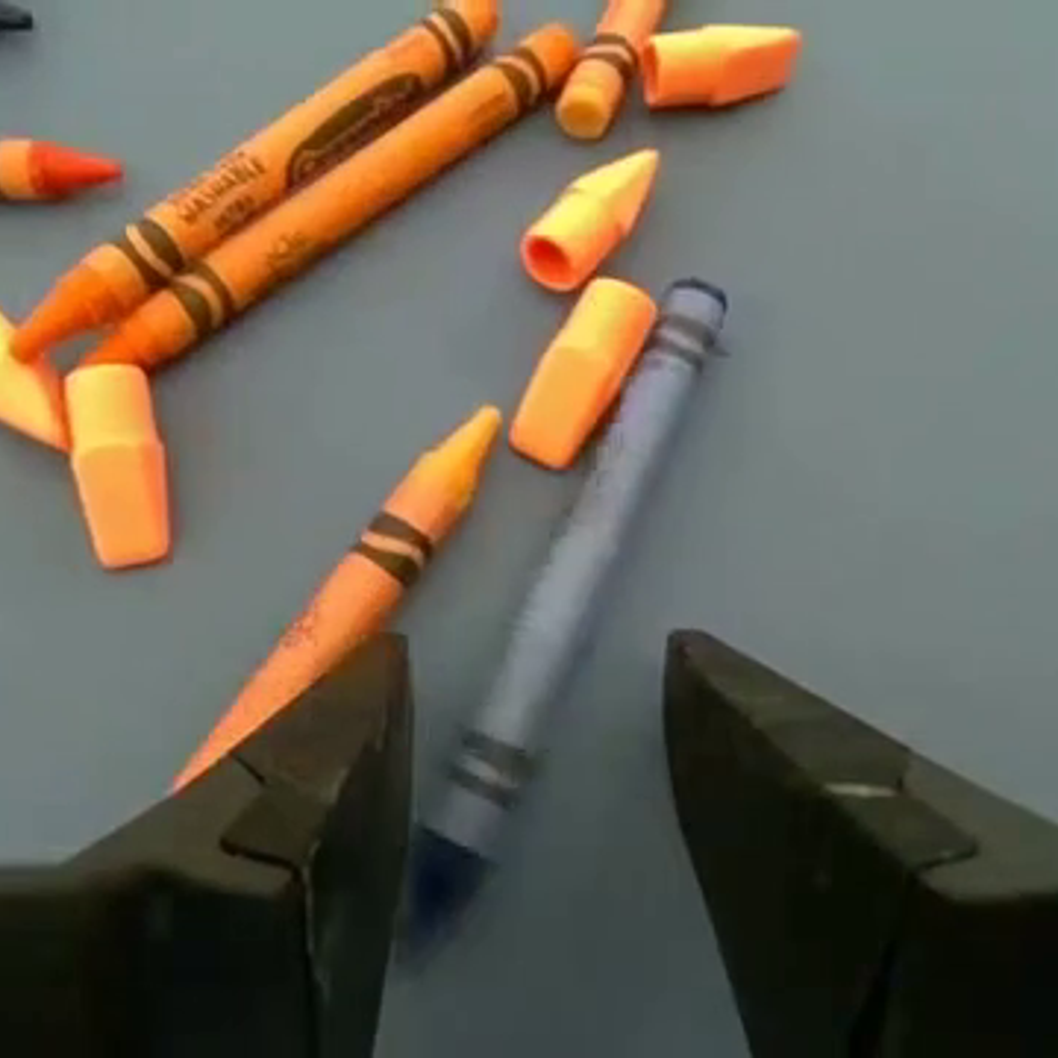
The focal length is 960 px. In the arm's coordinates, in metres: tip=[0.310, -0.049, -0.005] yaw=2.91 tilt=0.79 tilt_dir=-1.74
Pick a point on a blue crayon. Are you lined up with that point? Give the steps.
Blue crayon: pixel (580, 574)
Spot straight below the gripper: (542, 695)
Error right in the image ≈ 0.005 m
Error up in the image ≈ 0.014 m
Image right, in the arm's axes = (cos(yaw), sin(yaw)) = (cos(2.91), sin(2.91)) = (-0.973, 0.230)
Image up, in the arm's axes = (-sin(yaw), cos(yaw)) = (-0.230, -0.973)
Move = error right × image right + error up × image up = 0.005 × (-0.973, 0.230) + 0.014 × (-0.230, -0.973) = (-0.008, -0.012) m
New position = tip + move = (0.310, -0.049) + (-0.008, -0.012) = (0.302, -0.061) m
Length of the move = √((-0.008)² + (-0.012)²) = 0.014 m
Lined up (within 0.02 m)? 0.014 < 0.02, so yes
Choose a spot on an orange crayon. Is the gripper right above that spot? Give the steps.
Orange crayon: pixel (371, 574)
Spot straight below the gripper: (542, 695)
Error right in the image ≈ -0.019 m
Error up in the image ≈ 0.013 m
Image right, in the arm's axes = (cos(yaw), sin(yaw)) = (cos(2.91), sin(2.91)) = (-0.973, 0.230)
Image up, in the arm's axes = (-sin(yaw), cos(yaw)) = (-0.230, -0.973)
Move = error right × image right + error up × image up = -0.019 × (-0.973, 0.230) + 0.013 × (-0.230, -0.973) = (0.015, -0.017) m
New position = tip + move = (0.310, -0.049) + (0.015, -0.017) = (0.325, -0.066) m
Length of the move = √(0.015² + (-0.017)²) = 0.023 m
Lined up (within 0.02 m)? 0.023 ≥ 0.02, so no
